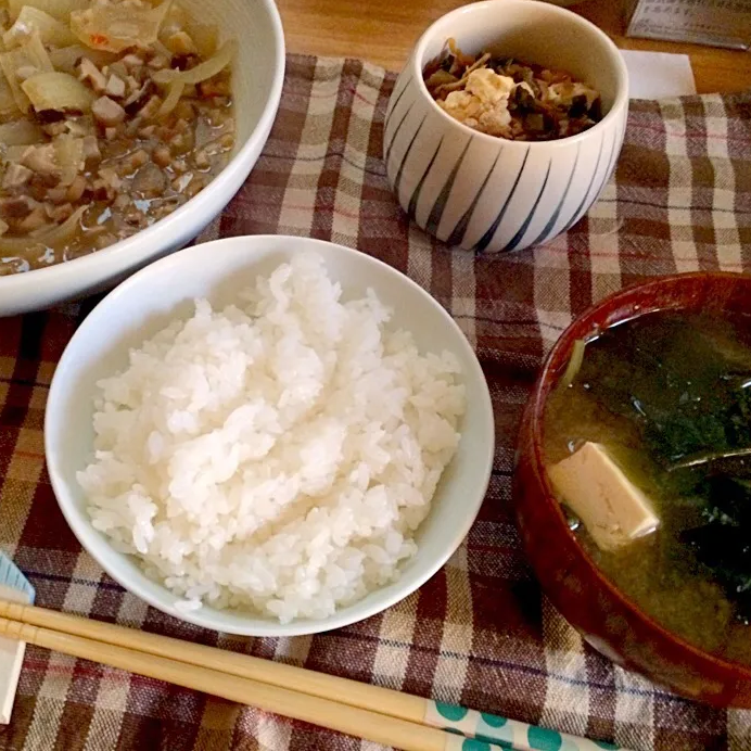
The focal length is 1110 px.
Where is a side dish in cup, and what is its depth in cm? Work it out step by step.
Location: (483, 134)
Edge pixels: (429, 231), (581, 18)
Span in pixels = √((581 - 429)² + (231 - 18)²) = 262 px
Actual span ≈ 8.4 cm
Distance = focal length × actual span / span in pixels = 1110 × 8.4 / 262 = 35.6 cm
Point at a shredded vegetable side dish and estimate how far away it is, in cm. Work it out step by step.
Location: (510, 97)
Edge pixels: (423, 75), (599, 118)
Span in pixels = √((599 - 423)² + (118 - 75)²) = 181 px
Actual span ≈ 5.8 cm
Distance = focal length × actual span / span in pixels = 1110 × 5.8 / 181 = 35.6 cm
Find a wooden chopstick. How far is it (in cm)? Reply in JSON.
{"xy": [186, 652], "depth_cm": 30.0}
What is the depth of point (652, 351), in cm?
31.4
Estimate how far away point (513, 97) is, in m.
0.359
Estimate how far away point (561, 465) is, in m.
0.292
